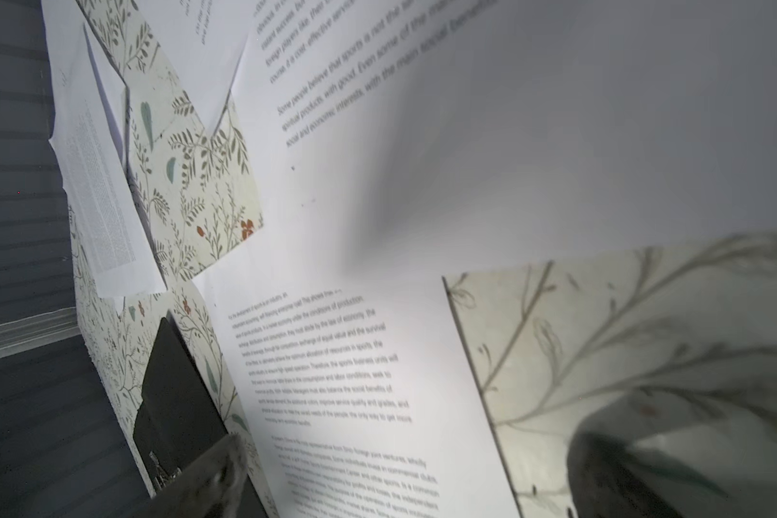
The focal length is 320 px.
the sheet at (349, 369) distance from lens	6.0 in
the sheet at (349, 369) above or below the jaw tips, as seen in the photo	Above
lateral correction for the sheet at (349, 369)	Left
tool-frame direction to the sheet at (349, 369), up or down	Down
